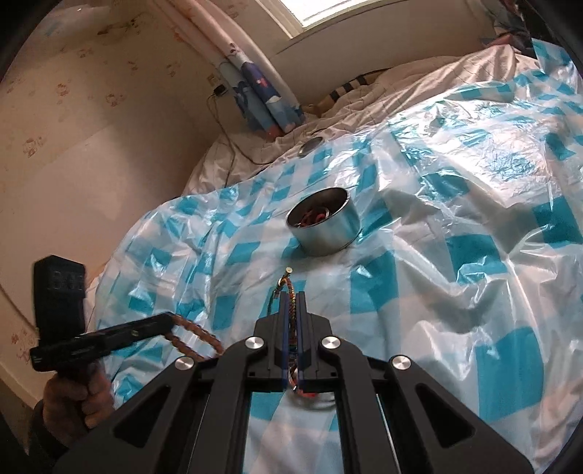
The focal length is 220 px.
The distance between the lens and the surface at (350, 69) is 783 mm.
Measured from the camera, the surface at (300, 179) is 541 mm away.
Measured from the camera, the surface at (462, 146) is 246 mm away.
The surface at (397, 162) lies at roughly 319 mm from the camera.
The camera depth at the surface at (228, 194) is 711 mm.
The camera is separated from the surface at (432, 277) by 160 mm.
